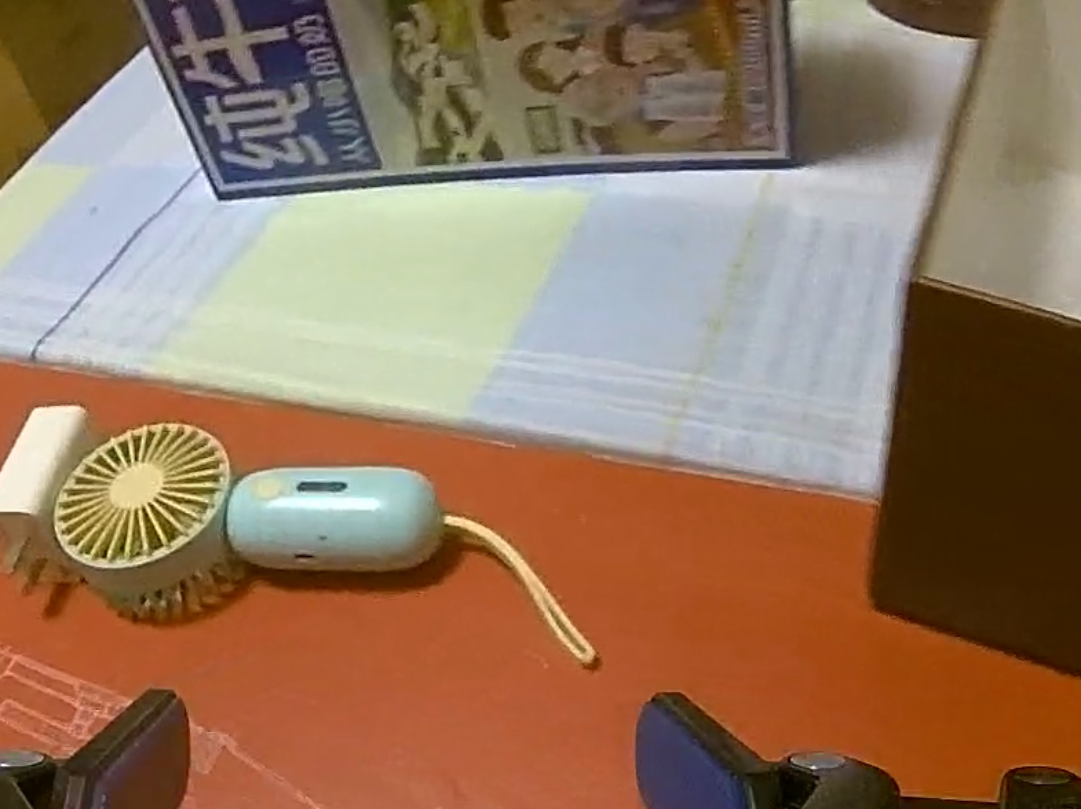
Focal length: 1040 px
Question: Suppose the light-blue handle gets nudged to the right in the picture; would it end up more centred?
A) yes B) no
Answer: A

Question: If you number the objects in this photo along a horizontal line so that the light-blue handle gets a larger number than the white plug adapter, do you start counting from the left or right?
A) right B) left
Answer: B

